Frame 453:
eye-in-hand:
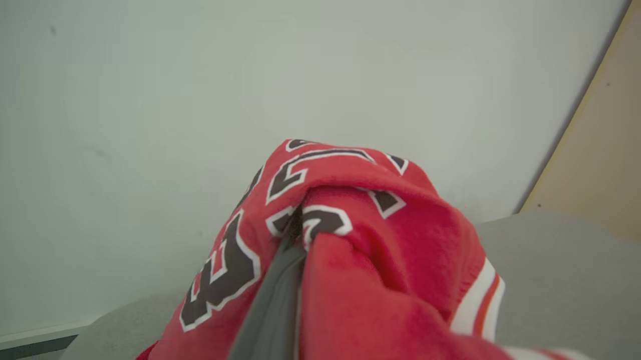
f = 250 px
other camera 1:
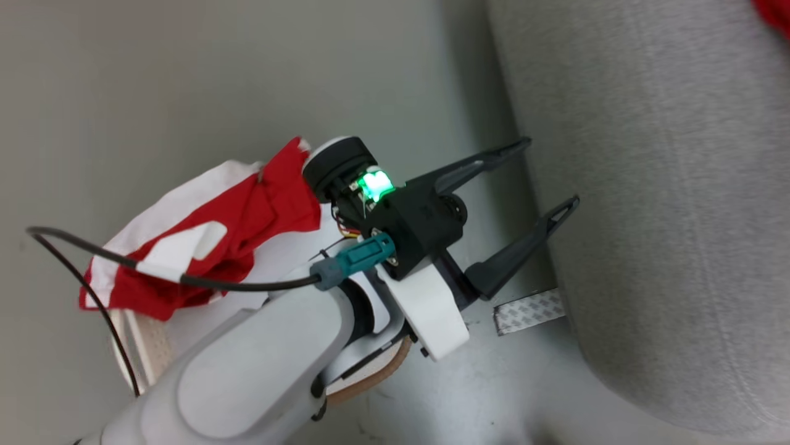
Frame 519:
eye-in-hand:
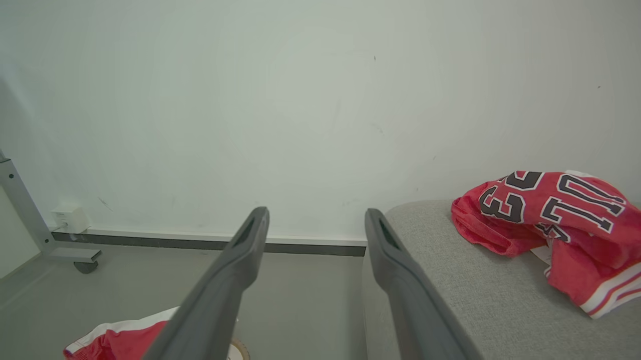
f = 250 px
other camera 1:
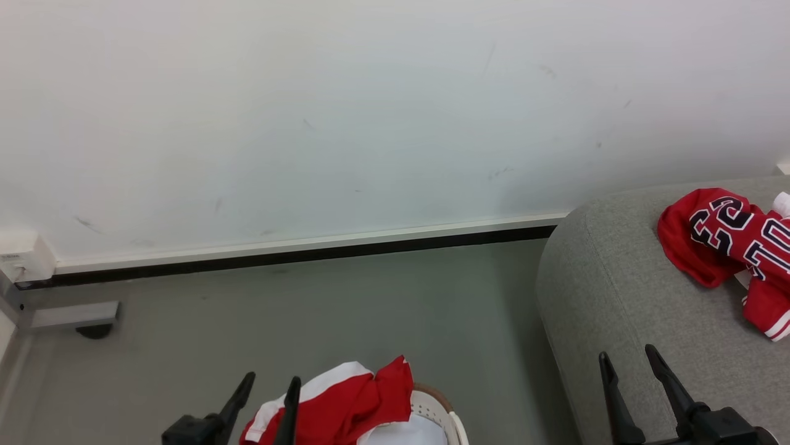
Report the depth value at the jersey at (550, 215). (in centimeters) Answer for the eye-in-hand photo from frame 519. 24.8
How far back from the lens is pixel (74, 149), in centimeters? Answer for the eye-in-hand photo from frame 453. 33.4
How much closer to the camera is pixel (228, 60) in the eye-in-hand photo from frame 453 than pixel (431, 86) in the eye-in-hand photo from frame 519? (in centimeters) 23.5
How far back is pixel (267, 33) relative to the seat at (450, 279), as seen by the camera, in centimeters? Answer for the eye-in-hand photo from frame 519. 26.8
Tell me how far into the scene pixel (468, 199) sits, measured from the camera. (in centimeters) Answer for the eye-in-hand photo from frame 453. 69.0
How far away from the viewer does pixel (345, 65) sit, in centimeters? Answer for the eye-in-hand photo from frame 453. 41.1
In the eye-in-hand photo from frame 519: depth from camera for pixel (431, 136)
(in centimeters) 64.3
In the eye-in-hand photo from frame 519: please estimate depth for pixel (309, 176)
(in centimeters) 72.3
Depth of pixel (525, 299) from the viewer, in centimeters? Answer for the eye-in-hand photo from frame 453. 27.6
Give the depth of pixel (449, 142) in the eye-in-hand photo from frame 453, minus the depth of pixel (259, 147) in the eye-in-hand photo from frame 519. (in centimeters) -12.4
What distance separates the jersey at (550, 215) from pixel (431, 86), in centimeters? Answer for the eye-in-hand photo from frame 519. 45.0
